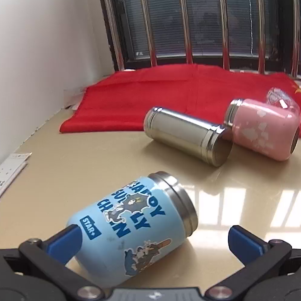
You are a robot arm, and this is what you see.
- Estimate how far from the lens the light-blue cartoon-printed cup at (131,228) is.
- 17.8 cm
- For this image, is the camera closer to pixel (271,63) or not, when compared with pixel (113,226)? Return a boolean.
- false
- What distance is pixel (66,278) from the camera at?
- 5.9 cm
- I need to know which of pixel (160,36) and pixel (283,228) is farther from the camera.
- pixel (160,36)
- Looking at this photo, what's the depth of pixel (17,161)?
- 45.9 cm
- What is the distance between the camera and pixel (294,220)?
- 23.6 cm
